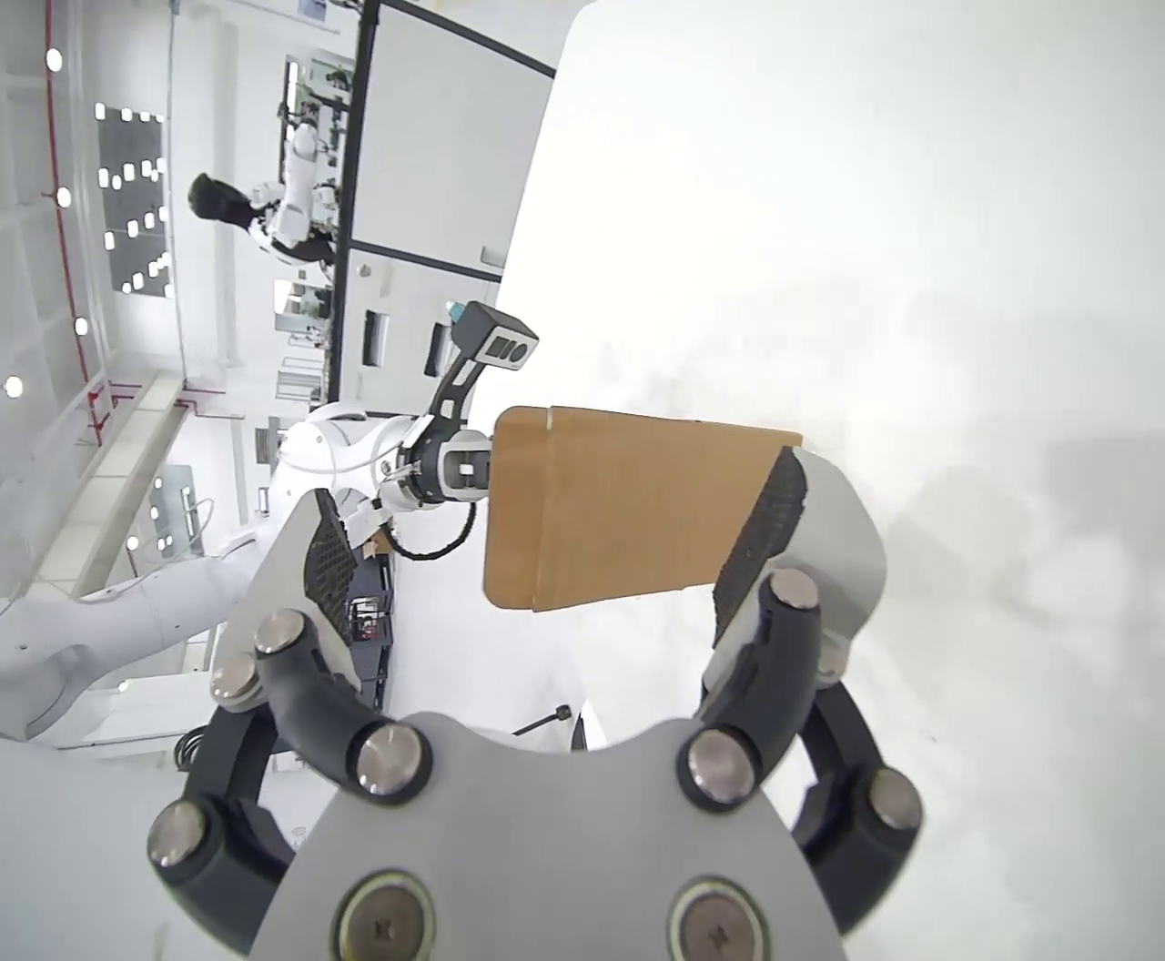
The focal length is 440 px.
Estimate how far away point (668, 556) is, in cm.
19.4
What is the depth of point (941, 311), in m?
0.177
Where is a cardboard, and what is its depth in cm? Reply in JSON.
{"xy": [604, 505], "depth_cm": 17.3}
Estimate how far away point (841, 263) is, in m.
0.217
